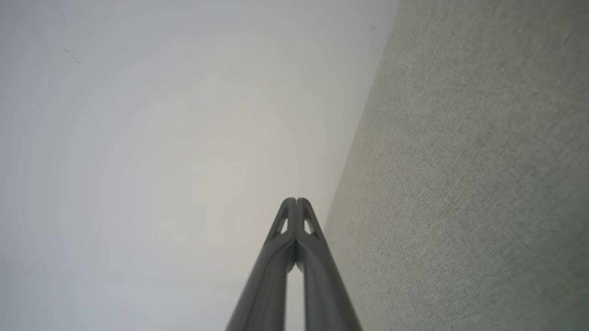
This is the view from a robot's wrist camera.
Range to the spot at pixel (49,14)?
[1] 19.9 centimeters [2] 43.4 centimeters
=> [2]
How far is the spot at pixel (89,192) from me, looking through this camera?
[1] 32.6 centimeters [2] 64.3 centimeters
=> [2]
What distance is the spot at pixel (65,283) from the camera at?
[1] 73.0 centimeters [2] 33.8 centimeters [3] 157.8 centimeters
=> [1]
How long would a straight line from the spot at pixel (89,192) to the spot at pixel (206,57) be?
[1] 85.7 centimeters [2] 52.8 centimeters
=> [2]
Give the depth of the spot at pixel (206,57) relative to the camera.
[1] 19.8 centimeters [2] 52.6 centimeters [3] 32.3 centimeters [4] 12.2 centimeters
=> [2]
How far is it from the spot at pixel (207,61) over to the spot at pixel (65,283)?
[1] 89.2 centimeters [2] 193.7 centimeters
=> [1]
